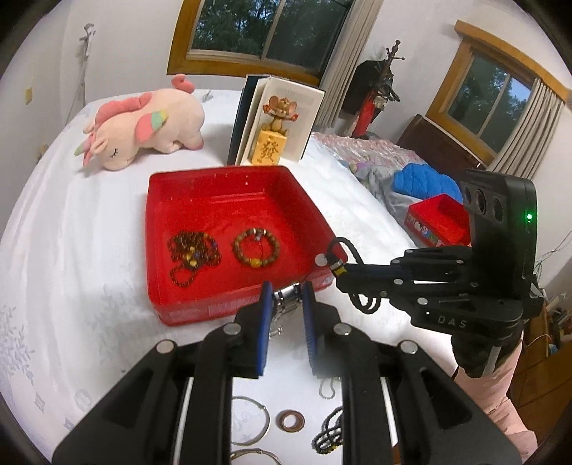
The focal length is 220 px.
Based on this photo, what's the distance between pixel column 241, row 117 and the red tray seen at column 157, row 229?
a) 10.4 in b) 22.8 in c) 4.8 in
a
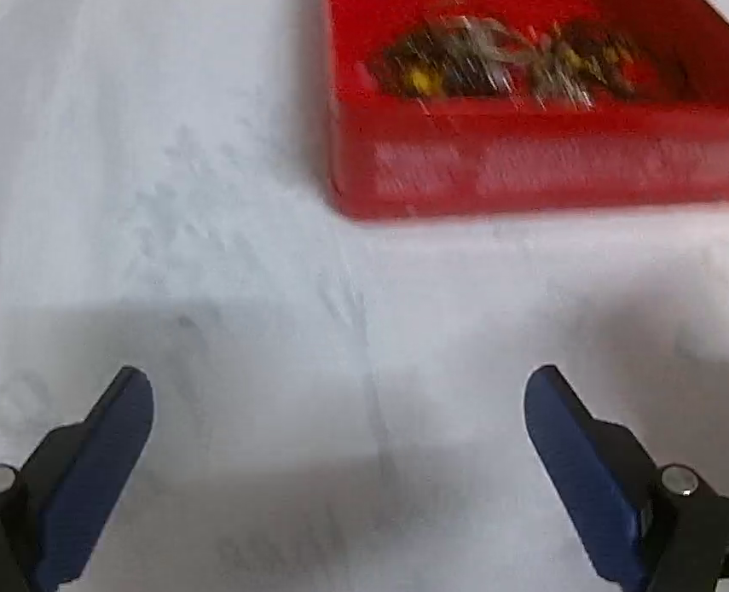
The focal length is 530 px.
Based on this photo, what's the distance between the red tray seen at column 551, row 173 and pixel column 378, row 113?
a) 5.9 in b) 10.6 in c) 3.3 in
c
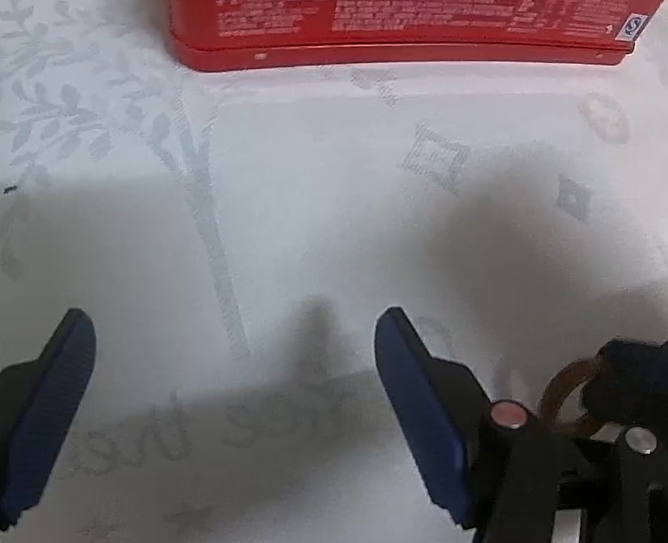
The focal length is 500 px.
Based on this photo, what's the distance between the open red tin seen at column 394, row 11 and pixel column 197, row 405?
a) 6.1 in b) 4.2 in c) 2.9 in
a
